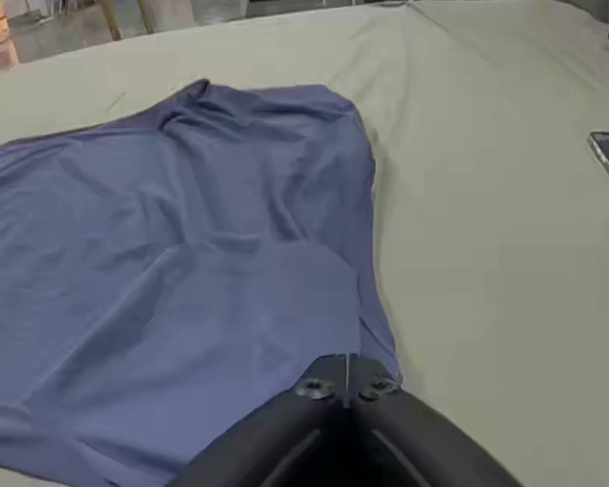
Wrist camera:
What is the true 3D distance from the spot at pixel x=523, y=312 to the spot at pixel x=240, y=324 (mm)? Roughly is fine.

181 millimeters.

whats closer to the camera the spot at pixel x=240, y=324 or the spot at pixel x=51, y=58

The spot at pixel x=240, y=324.

What is the range offset of the spot at pixel x=423, y=383 behind the spot at pixel x=548, y=473 (mm)? Roughly is fine.

55 millimeters.

